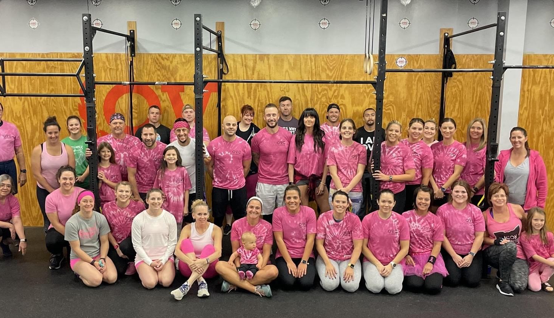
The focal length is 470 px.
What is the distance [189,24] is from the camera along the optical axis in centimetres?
576

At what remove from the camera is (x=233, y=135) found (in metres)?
4.70

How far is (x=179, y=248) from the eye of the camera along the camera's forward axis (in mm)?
4058

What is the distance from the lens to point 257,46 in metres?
5.80

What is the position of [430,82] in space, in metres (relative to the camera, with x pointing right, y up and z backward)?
(1.85, 0.93, -5.84)

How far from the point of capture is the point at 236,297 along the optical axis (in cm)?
388

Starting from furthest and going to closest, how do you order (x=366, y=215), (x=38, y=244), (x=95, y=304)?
1. (x=38, y=244)
2. (x=366, y=215)
3. (x=95, y=304)

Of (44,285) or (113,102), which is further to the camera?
(113,102)

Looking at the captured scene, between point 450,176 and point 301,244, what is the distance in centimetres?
166

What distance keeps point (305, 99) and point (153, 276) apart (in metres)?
2.96

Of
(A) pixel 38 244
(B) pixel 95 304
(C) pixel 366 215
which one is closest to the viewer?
(B) pixel 95 304

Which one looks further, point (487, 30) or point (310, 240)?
point (487, 30)

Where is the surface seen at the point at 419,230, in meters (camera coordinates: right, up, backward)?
(1.22, -0.61, -4.15)

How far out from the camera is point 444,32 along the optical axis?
5.80 meters

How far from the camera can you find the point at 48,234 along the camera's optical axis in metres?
4.35

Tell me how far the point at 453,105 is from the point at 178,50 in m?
3.44

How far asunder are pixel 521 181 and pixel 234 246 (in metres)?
2.74

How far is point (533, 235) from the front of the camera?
4211 millimetres

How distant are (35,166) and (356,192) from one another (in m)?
3.17

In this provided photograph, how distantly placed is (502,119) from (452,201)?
207 centimetres

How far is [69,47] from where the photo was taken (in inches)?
224

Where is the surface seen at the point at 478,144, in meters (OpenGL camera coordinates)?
(1.99, 0.14, -4.82)

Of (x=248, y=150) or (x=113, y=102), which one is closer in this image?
(x=248, y=150)
